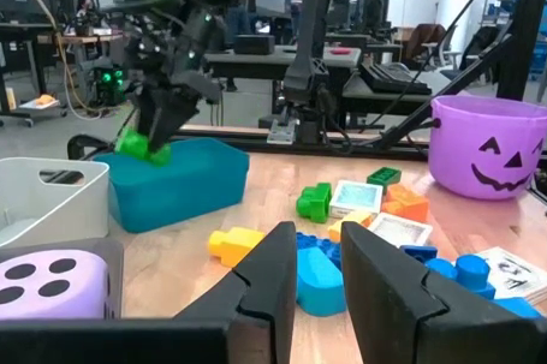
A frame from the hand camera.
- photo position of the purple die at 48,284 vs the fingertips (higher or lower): lower
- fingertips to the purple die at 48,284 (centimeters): 21.4
